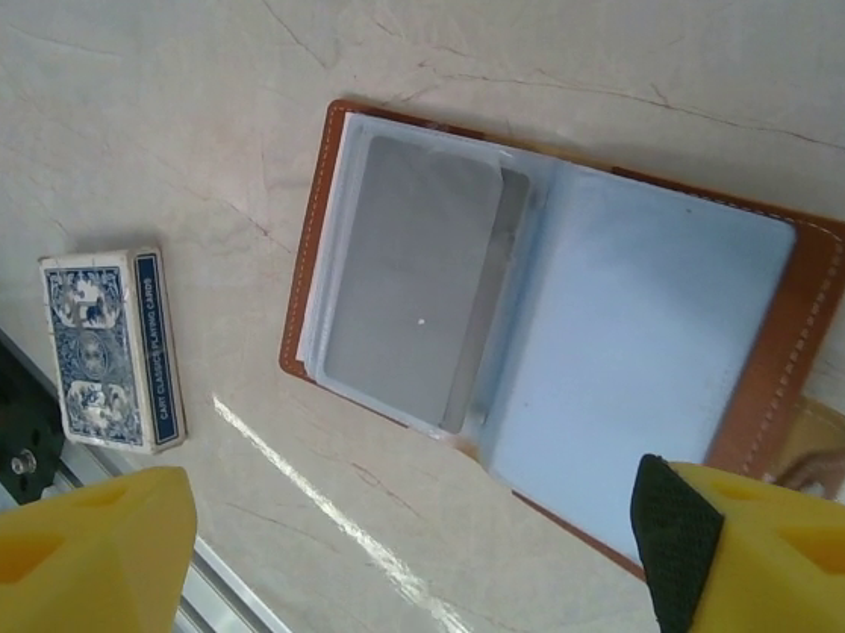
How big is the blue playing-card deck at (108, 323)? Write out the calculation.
Physical size ≈ 8.8 cm
Edge pixels: (98, 254), (128, 450)
Apparent size = √((128 − 98)² + (450 − 254)²) = 198 px
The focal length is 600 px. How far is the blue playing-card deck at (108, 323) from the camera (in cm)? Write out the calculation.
Depth = focal length × physical size / apparent size = 600 × 8.8 / 198 = 26.7 cm
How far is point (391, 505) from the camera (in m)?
0.22
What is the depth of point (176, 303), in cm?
26.4
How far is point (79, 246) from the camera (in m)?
0.29
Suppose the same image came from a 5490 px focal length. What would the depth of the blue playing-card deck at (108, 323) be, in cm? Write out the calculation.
Depth = focal length × physical size / apparent size = 5490 × 8.8 / 198 = 244.0 cm
